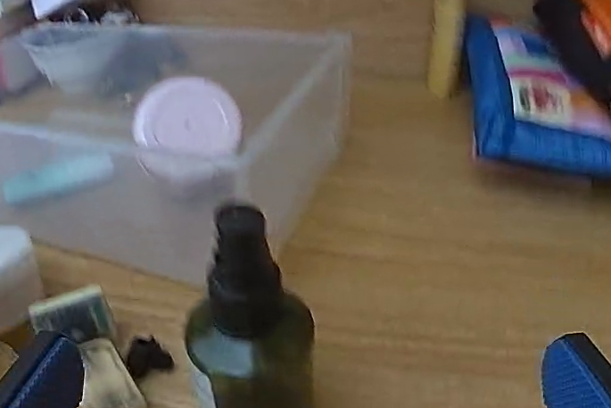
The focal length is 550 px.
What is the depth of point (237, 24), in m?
0.485
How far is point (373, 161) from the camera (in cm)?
35.8
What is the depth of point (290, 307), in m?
0.166
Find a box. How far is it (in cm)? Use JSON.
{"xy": [48, 162], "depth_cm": 24.4}
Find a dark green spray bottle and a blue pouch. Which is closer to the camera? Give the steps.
Dark green spray bottle: at (251, 335), depth ≈ 15.6 cm
Blue pouch: at (533, 113), depth ≈ 29.4 cm
Compare the depths: 15.6 < 29.4
Answer: dark green spray bottle
